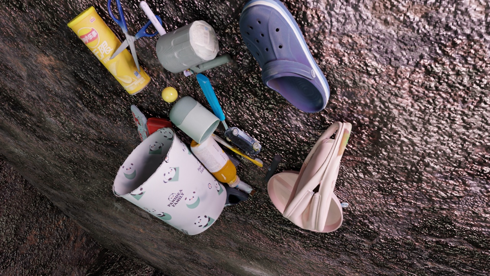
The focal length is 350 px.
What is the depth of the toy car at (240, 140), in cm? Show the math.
Edge pixels: (225, 129), (259, 152)
Actual size across the line of sight ≈ 10.6 cm
Size in pixels = √((259 − 225)² + (152 − 129)²) = 41 px
Depth = focal length × actual size ÷ size in pixels = 350 × 10.6 ÷ 41 = 90.5 cm
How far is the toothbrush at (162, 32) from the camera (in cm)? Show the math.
Edge pixels: (144, 1), (174, 72)
Actual size across the line of sight ≈ 16.6 cm
Size in pixels = √((174 − 144)² + (72 − 1)²) = 77 px
Depth = focal length × actual size ÷ size in pixels = 350 × 16.6 ÷ 77 = 75.5 cm
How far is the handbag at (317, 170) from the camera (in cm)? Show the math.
Edge pixels: (334, 123), (305, 229)
Actual size across the line of sight ≈ 23.1 cm
Size in pixels = √((334 − 305)² + (229 − 123)²) = 110 px
Depth = focal length × actual size ÷ size in pixels = 350 × 23.1 ÷ 110 = 73.5 cm
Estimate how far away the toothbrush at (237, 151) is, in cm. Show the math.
Edge pixels: (211, 135), (262, 165)
Actual size across the line of sight ≈ 16.6 cm
Size in pixels = √((262 − 211)² + (165 − 135)²) = 59 px
Depth = focal length × actual size ÷ size in pixels = 350 × 16.6 ÷ 59 = 98.5 cm
